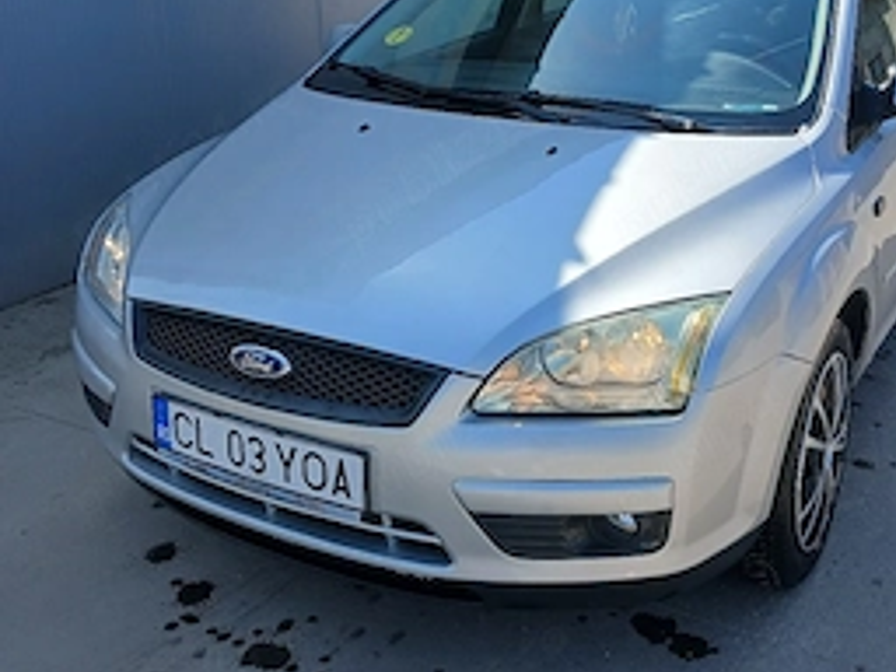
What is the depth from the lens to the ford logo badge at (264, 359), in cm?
203.1
